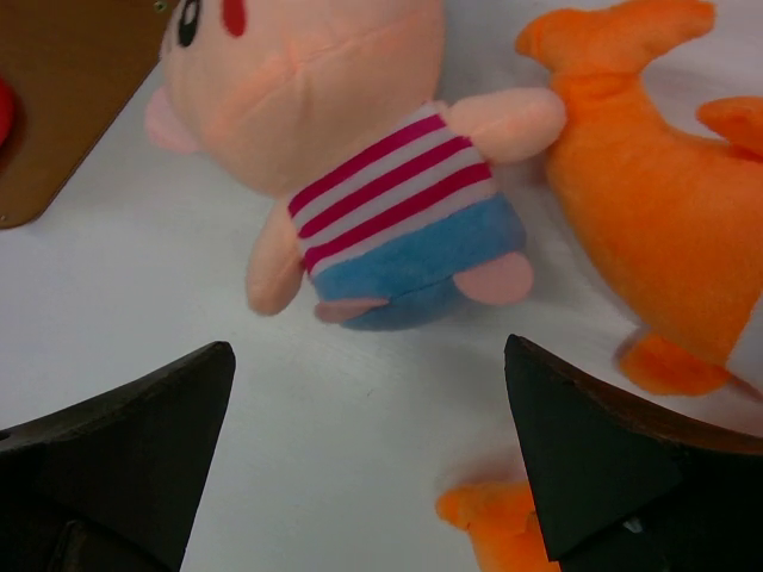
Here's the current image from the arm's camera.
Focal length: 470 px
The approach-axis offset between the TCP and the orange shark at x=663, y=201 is 1.7 in.
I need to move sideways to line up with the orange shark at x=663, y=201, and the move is 4.0 in right.
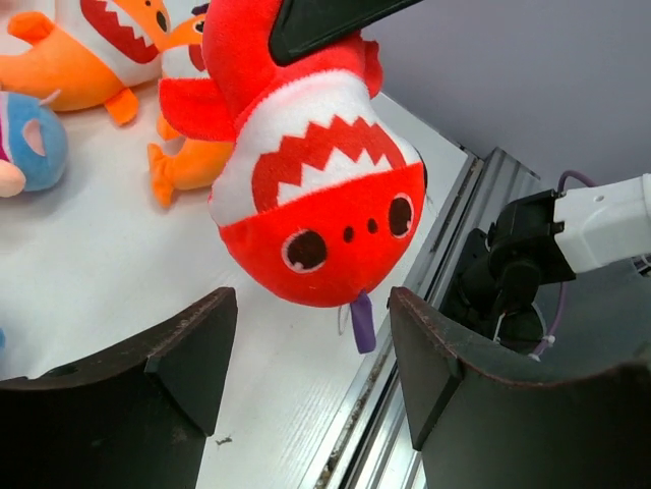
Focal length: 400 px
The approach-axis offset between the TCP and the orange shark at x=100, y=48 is 12.5 in.
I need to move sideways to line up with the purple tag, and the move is 0.9 in right.
